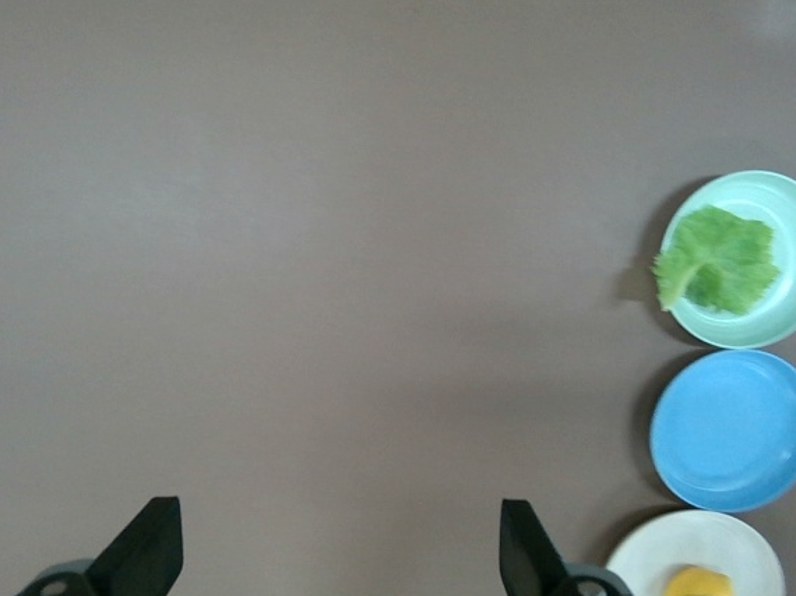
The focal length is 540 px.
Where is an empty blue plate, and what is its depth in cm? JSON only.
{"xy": [733, 431], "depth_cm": 64.7}
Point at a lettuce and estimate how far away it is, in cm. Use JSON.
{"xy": [719, 258], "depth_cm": 60.4}
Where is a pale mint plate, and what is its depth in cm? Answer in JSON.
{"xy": [789, 210], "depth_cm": 60.8}
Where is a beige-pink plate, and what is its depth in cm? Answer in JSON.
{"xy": [650, 557], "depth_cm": 65.5}
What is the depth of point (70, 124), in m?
0.583
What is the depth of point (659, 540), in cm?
65.2
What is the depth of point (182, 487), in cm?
64.0
